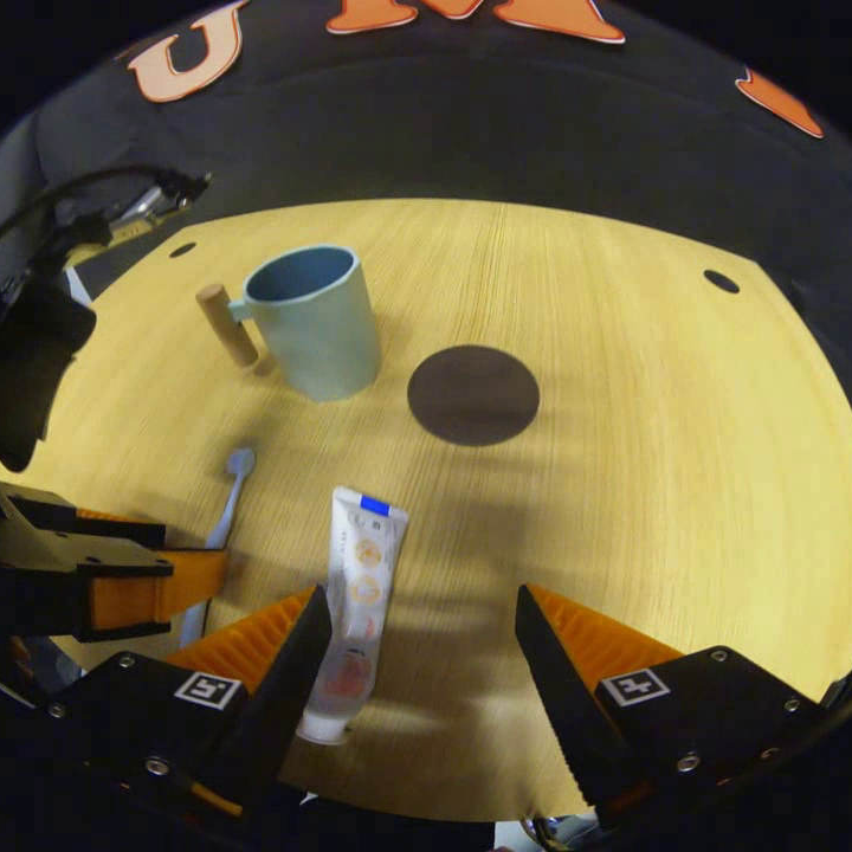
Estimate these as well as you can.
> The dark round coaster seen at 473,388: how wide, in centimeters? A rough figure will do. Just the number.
9
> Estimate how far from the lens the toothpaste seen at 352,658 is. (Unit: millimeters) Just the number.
169
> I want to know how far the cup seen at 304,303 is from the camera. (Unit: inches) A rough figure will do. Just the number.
8
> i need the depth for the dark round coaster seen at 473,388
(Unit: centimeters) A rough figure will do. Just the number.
27
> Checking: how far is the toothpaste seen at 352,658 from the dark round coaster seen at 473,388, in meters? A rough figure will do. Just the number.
0.21
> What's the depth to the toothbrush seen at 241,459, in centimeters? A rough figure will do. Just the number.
26
